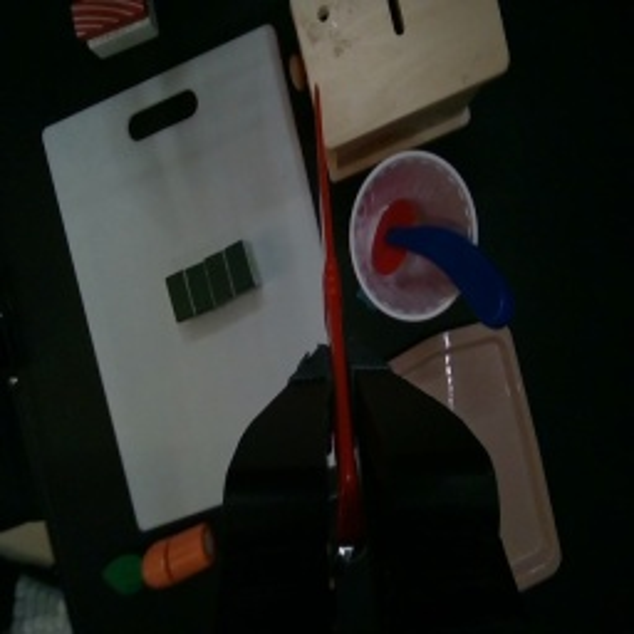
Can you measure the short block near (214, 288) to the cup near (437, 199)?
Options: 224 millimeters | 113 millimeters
224 millimeters
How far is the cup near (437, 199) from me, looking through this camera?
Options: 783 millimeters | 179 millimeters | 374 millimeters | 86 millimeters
374 millimeters
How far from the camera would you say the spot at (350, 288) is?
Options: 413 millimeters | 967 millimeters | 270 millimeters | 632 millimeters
413 millimeters
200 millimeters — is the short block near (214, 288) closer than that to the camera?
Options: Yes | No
No
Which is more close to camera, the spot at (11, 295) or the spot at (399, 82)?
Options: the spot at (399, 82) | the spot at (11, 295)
the spot at (399, 82)
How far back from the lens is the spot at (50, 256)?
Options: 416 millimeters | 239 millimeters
416 millimeters
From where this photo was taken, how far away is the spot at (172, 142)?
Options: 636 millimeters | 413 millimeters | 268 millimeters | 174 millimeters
413 millimeters
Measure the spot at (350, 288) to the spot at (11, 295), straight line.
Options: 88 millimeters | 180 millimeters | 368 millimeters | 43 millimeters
368 millimeters
